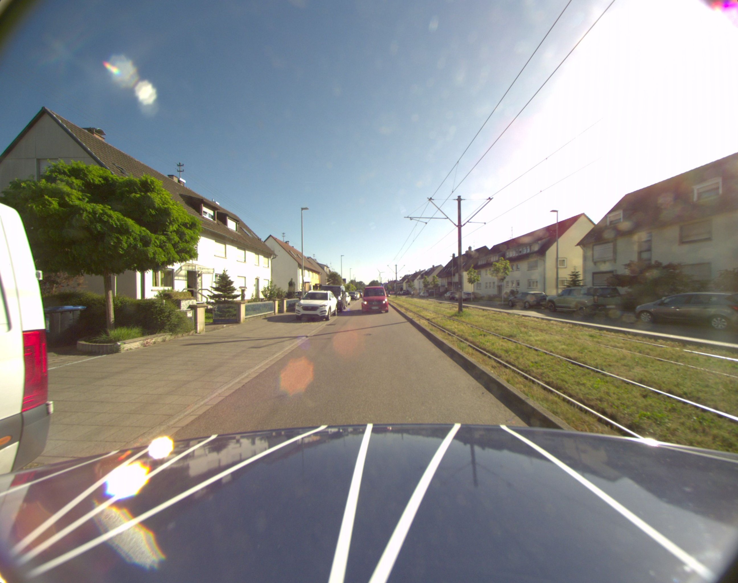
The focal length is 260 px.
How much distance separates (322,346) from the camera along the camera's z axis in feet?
27.1

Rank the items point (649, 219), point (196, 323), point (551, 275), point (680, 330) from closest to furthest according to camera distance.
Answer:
point (196, 323), point (680, 330), point (649, 219), point (551, 275)

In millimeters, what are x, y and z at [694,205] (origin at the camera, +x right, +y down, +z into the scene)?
(23549, -6455, 18870)

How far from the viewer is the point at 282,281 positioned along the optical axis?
42.7 metres

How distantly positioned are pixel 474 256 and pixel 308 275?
134ft

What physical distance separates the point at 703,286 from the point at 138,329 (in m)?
28.5

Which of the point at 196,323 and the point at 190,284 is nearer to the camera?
the point at 196,323

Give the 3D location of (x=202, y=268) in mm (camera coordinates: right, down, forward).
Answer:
(-11174, -1752, 17211)

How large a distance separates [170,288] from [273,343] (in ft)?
38.1

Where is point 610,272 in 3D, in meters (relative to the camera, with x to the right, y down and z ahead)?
(22.96, -2.13, 24.79)

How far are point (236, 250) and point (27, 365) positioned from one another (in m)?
23.5

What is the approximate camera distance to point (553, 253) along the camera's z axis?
3412 centimetres

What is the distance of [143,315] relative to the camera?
7572 mm

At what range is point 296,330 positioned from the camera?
11.4 m

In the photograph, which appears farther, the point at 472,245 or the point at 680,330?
the point at 472,245

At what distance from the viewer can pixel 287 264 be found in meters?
42.6

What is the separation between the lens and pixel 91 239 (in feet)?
18.1

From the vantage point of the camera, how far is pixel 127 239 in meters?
5.93

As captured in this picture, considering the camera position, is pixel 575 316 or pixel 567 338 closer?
pixel 567 338

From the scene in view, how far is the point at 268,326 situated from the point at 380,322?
543 centimetres

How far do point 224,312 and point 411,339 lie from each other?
30.8ft

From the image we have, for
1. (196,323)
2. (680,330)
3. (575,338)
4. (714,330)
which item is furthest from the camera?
(680,330)

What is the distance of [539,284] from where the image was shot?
35.7 metres
